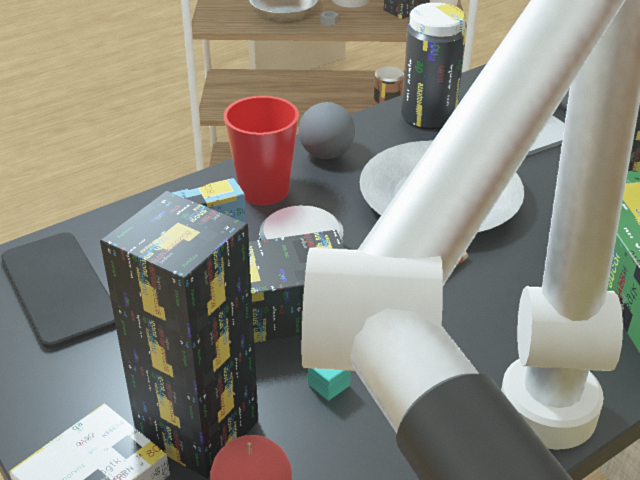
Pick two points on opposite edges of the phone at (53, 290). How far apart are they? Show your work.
Physical span ≈ 7.6 cm
Edge pixels: (23, 305), (94, 271)
Span in pixels = √((94 - 23)² + (305 - 271)²) = 79 px
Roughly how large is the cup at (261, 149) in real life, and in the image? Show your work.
Physical span ≈ 11.9 cm
Edge pixels: (261, 96), (261, 204)
Span in pixels = 204 - 96 = 108 px
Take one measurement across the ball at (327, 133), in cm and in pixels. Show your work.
Physical span ≈ 6.4 cm
Edge pixels: (327, 102), (327, 158)
Span in pixels = 158 - 102 = 56 px
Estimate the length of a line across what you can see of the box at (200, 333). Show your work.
Physical span ≈ 10.0 cm
Edge pixels: (118, 338), (253, 330)
Span in pixels = √((253 - 118)² + (338 - 330)²) = 135 px
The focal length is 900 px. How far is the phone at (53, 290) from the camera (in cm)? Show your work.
Depth = focal length · physical span / span in pixels = 900 · 7.6 / 79 = 86.6 cm
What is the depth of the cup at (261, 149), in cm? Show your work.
Depth = focal length · physical span / span in pixels = 900 · 11.9 / 108 = 99.2 cm
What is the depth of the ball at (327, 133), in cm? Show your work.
Depth = focal length · physical span / span in pixels = 900 · 6.4 / 56 = 102.9 cm
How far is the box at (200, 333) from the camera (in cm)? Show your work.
Depth = focal length · physical span / span in pixels = 900 · 10.0 / 135 = 66.7 cm
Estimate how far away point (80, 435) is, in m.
0.711
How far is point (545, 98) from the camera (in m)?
0.504
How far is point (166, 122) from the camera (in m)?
2.758
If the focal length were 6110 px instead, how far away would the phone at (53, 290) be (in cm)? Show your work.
Depth = focal length · physical span / span in pixels = 6110 · 7.6 / 79 = 587.8 cm
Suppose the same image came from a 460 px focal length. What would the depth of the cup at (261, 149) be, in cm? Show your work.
Depth = focal length · physical span / span in pixels = 460 · 11.9 / 108 = 50.7 cm
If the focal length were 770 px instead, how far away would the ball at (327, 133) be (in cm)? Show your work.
Depth = focal length · physical span / span in pixels = 770 · 6.4 / 56 = 88.0 cm
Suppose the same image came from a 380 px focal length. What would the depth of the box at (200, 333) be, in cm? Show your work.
Depth = focal length · physical span / span in pixels = 380 · 10.0 / 135 = 28.1 cm
